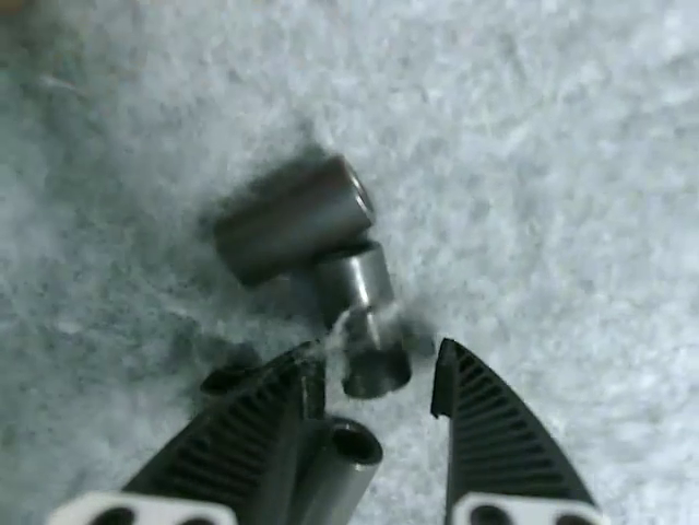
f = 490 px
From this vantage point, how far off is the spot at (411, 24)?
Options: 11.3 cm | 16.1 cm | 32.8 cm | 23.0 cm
11.3 cm
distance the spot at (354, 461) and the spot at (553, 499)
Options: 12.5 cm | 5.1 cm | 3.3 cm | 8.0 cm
5.1 cm
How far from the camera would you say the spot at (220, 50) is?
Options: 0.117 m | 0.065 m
0.117 m
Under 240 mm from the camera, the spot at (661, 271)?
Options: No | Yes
Yes
